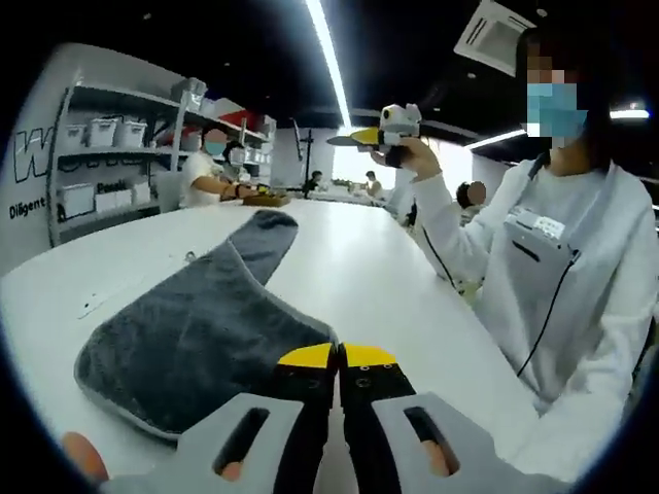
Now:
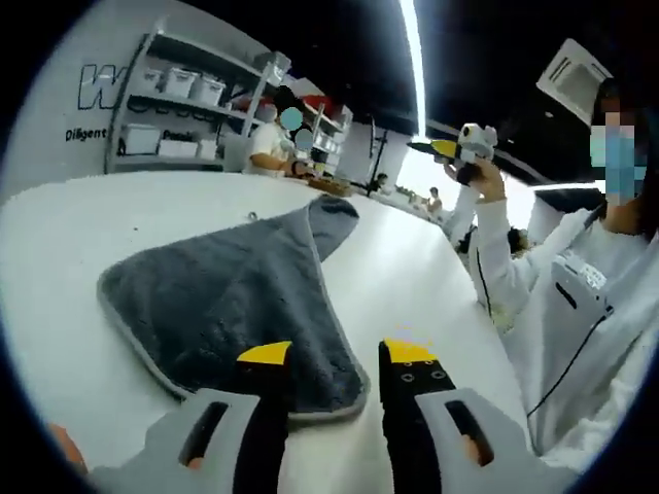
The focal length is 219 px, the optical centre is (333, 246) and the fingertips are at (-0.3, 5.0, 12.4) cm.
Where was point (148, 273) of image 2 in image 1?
[109, 347]
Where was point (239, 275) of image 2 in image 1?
[186, 328]
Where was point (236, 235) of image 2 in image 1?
[176, 283]
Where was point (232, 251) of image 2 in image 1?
[175, 302]
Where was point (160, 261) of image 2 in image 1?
[115, 334]
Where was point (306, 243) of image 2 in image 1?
[240, 274]
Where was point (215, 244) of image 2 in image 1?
[159, 299]
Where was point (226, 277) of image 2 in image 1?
[175, 333]
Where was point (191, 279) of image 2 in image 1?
[146, 342]
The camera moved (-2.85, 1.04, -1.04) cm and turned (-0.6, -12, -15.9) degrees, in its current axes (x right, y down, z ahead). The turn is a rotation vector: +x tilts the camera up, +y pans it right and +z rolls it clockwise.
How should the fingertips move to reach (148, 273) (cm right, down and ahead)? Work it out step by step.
Same point in image 1: (109, 347)
Lens distortion: too large to triangulate
Depth ≈ 16.1 cm
Right of the camera ≈ -18.8 cm
Down from the camera ≈ 2.7 cm
Offset = (right, down, depth) - fingertips = (-18.8, 2.7, 16.1) - (-0.3, 5.0, 12.4) = (-18.5, -2.3, 3.7) cm
Between the fingers? no
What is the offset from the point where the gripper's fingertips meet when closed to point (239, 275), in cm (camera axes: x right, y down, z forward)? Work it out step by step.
Same point in image 1: (186, 328)
Lens distortion: too large to triangulate
Depth ≈ 22.5 cm
Right of the camera ≈ -10.5 cm
Down from the camera ≈ 3.2 cm
Offset = (right, down, depth) - fingertips = (-10.5, 3.2, 22.5) - (-0.3, 5.0, 12.4) = (-10.2, -1.8, 10.1) cm
Between the fingers? no
